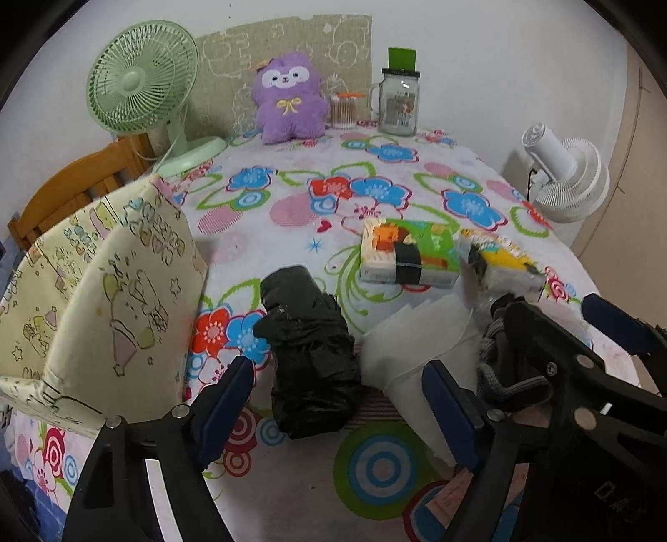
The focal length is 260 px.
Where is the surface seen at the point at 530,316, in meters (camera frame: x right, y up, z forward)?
(0.083, -0.010, 0.086)

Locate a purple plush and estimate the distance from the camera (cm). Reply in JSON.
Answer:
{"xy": [288, 100], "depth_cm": 36.3}

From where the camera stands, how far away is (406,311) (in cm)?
14.7

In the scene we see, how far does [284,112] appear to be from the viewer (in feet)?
1.221

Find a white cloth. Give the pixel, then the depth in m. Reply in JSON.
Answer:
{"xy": [409, 346], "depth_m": 0.129}

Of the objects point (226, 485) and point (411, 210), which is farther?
point (411, 210)

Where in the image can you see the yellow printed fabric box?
(104,292)

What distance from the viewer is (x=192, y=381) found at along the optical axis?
0.142 m

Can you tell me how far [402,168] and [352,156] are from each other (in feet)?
0.263

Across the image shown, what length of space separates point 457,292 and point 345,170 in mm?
226

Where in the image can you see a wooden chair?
(71, 188)

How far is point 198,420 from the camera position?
2.61 inches

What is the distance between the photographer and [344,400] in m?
0.112

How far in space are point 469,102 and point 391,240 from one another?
2.032ft

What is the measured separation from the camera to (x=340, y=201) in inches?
10.35

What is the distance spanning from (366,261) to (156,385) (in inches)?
5.98

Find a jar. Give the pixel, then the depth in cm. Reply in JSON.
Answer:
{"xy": [398, 100], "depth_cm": 36.8}

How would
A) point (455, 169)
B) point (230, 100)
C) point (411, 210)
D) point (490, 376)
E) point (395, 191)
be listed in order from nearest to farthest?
1. point (490, 376)
2. point (411, 210)
3. point (395, 191)
4. point (455, 169)
5. point (230, 100)

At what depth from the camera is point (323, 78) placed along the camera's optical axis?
42.3 cm

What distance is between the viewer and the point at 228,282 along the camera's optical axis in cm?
19.6

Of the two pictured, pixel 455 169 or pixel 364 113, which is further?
pixel 364 113

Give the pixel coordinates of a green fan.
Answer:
[142, 84]

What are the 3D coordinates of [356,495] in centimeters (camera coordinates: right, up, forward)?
(1.0, -10.4, 10.1)
